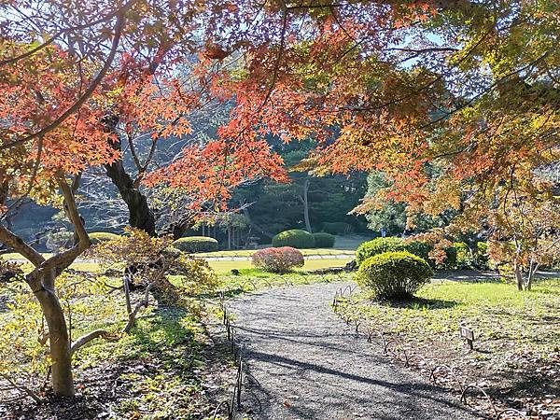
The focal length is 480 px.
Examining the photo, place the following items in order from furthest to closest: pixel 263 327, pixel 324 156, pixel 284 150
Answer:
1. pixel 284 150
2. pixel 263 327
3. pixel 324 156

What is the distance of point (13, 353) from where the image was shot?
4.07m

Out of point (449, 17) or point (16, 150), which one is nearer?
point (16, 150)

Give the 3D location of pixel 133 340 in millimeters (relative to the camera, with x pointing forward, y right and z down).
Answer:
(6617, -2017, 1787)

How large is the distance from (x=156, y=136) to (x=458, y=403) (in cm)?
526

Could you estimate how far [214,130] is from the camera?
91.3ft

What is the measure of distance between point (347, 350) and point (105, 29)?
15.7ft

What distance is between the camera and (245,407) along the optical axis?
4000 mm

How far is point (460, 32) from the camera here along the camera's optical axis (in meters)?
5.34

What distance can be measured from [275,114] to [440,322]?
4566mm

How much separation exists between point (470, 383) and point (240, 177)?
10.8 ft

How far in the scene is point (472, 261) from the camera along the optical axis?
18.5 m

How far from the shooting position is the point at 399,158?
5.83 m

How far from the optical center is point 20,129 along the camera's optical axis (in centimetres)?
344

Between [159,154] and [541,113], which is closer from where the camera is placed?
[541,113]

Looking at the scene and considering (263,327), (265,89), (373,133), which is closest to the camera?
(265,89)

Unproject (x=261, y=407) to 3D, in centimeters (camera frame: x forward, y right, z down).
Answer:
(403, -15, 165)

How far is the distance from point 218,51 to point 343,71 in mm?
1836

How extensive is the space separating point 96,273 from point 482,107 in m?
4.78

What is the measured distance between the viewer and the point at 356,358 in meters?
5.57

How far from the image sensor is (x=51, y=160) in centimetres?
391

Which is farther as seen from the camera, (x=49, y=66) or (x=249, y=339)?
(x=249, y=339)

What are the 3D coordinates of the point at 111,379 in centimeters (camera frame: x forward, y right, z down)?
(484, -169, 170)
